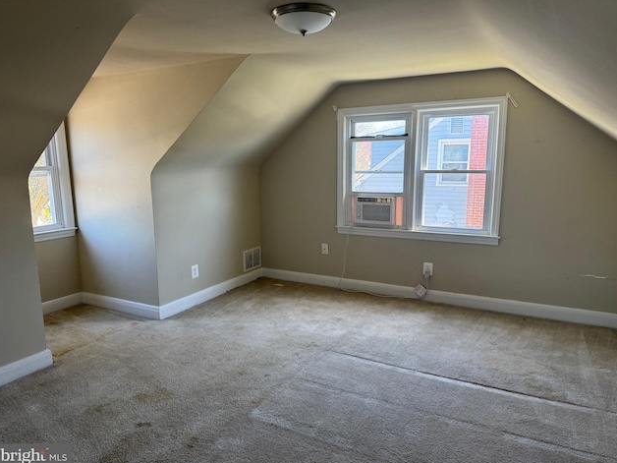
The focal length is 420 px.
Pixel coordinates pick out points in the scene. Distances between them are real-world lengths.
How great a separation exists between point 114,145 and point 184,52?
1216mm

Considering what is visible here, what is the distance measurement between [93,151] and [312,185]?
2.06 meters

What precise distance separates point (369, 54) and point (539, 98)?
148cm

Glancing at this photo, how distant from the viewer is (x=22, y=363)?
2662mm

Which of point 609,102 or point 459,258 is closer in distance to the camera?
point 609,102

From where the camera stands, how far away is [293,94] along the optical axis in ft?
12.3

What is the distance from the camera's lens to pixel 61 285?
387cm

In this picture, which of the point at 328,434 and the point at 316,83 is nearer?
the point at 328,434

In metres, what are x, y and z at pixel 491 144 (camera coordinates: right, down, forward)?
(1.56, -0.74, 3.60)

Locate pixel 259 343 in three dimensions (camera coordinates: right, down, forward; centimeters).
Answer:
(-36, 82, 310)

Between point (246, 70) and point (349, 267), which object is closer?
point (246, 70)

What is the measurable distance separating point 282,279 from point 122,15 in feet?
10.6

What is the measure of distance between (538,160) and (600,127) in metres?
0.51

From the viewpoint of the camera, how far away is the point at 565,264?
345 cm

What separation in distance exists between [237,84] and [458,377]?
250 centimetres

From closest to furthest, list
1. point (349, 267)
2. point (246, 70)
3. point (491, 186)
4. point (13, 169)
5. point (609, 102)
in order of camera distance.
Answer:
point (609, 102) → point (13, 169) → point (246, 70) → point (491, 186) → point (349, 267)

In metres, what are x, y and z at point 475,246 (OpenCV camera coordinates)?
(1.48, 0.13, 3.76)

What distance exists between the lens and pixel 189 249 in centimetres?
387

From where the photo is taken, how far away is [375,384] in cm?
253

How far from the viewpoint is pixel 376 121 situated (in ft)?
13.4

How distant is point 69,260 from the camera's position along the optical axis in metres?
3.92

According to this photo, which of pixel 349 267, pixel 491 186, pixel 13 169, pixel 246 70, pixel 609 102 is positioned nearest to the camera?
pixel 609 102

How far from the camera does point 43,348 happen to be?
2.79 meters
